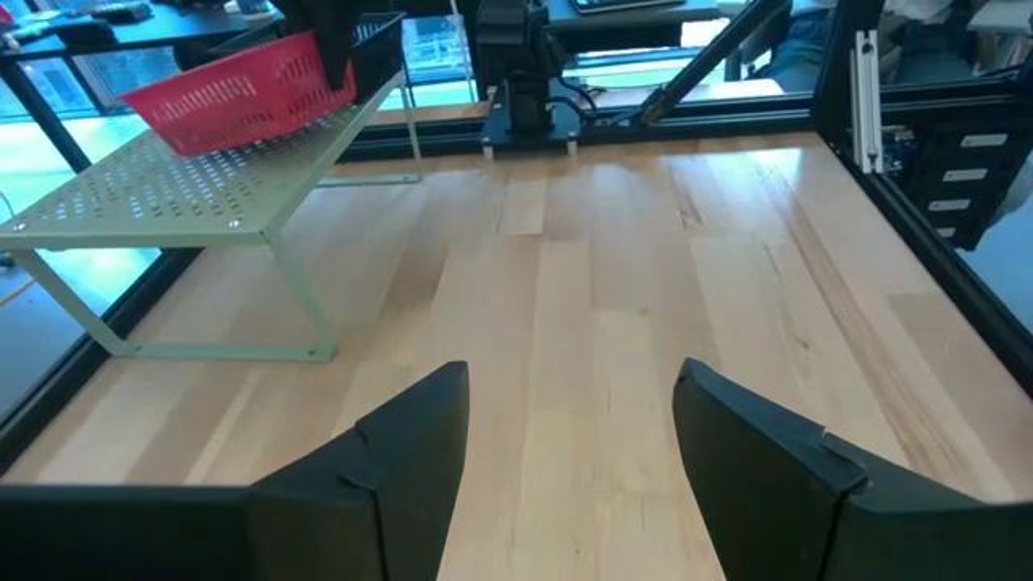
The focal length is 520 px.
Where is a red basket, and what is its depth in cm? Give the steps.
Location: (249, 97)
Edge pixels: (228, 57), (255, 138)
Span in pixels = √((255 − 228)² + (138 − 57)²) = 85 px
Physical span ≈ 5.7 cm
Distance = focal length × physical span ÷ span in pixels = 520 × 5.7 ÷ 85 = 34.9 cm
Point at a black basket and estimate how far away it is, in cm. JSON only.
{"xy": [378, 55], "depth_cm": 48.1}
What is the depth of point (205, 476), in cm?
36.2
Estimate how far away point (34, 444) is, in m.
0.399
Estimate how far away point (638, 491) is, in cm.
32.2
